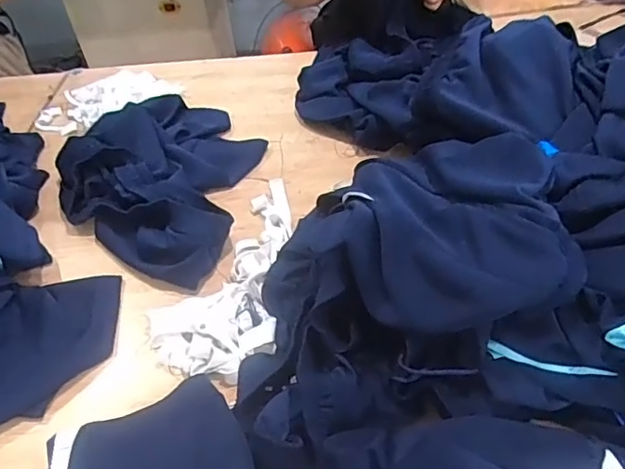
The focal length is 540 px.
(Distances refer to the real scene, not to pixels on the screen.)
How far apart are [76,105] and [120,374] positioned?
0.607m

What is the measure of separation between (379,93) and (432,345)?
491 mm

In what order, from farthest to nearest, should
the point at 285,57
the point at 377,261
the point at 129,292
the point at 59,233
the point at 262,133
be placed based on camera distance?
the point at 285,57
the point at 262,133
the point at 59,233
the point at 129,292
the point at 377,261

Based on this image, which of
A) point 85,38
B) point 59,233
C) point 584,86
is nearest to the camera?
point 584,86

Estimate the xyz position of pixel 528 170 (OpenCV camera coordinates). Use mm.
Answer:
(204, -60, 508)

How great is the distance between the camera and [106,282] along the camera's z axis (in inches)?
27.93

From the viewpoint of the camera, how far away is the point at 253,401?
56.5cm

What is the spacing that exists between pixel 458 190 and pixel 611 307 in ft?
0.560

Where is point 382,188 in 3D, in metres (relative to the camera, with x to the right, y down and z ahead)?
(0.076, -0.050, 0.583)

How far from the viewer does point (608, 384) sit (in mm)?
504

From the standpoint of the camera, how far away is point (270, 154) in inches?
35.45

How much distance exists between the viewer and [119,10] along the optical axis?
1953 millimetres

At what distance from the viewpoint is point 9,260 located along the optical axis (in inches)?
27.40

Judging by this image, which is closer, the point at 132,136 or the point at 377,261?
the point at 377,261

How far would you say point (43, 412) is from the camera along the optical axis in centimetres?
58.7

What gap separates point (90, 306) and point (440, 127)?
502 millimetres

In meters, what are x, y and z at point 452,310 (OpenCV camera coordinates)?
(0.131, 0.071, 0.504)

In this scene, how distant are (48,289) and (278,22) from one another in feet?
4.796

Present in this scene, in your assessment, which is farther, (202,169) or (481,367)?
(202,169)

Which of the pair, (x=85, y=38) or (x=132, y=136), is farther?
(x=85, y=38)

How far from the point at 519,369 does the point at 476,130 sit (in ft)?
0.961

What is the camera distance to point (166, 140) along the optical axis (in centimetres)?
86.8

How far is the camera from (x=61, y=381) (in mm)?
613
